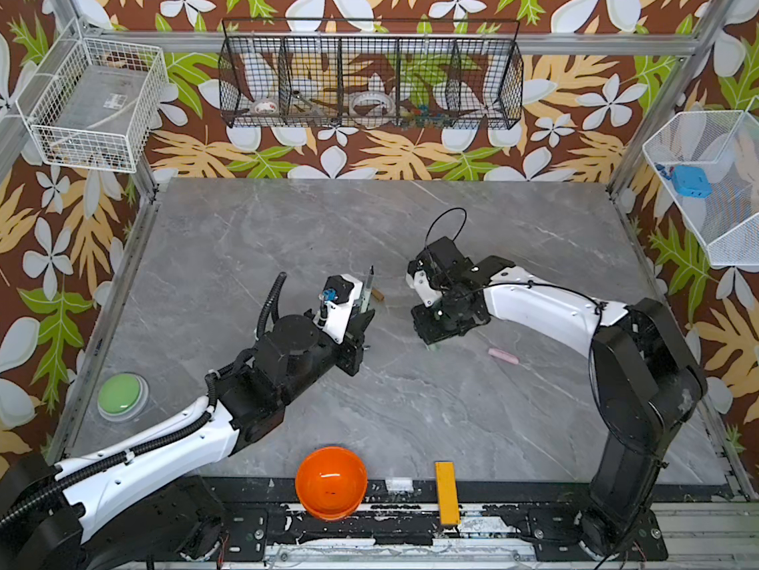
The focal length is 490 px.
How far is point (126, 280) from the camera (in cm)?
109.5
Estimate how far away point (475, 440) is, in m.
0.849
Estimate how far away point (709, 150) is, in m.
0.942
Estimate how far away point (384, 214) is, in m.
1.175
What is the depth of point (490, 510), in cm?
78.4
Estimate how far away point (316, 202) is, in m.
1.222
